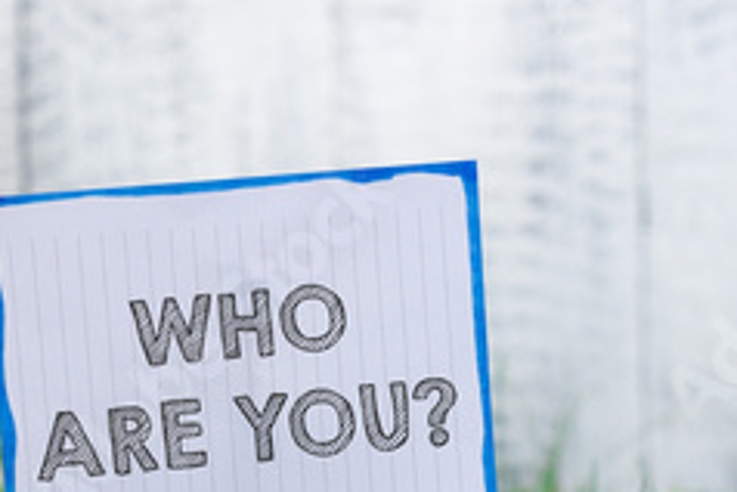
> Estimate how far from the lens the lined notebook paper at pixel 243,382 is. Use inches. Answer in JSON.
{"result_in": 20.2}
